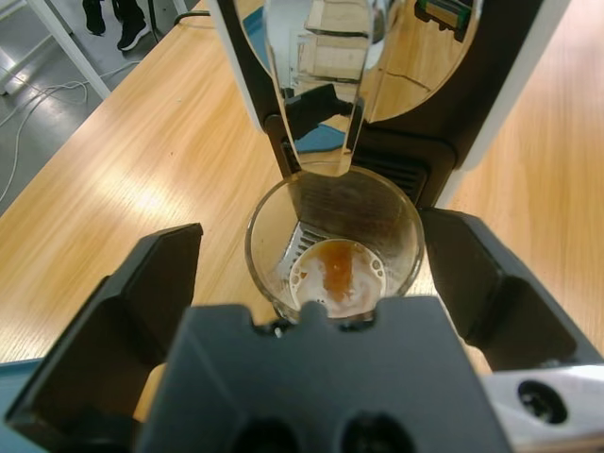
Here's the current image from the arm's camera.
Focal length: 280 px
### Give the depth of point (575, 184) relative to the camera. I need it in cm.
22.8 centimetres

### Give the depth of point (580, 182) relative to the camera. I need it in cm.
22.8 centimetres

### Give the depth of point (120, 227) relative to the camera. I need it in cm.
26.4 centimetres

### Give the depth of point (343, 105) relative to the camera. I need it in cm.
7.3 centimetres

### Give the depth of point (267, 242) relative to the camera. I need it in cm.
12.6 centimetres

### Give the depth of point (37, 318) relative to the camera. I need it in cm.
23.3 centimetres

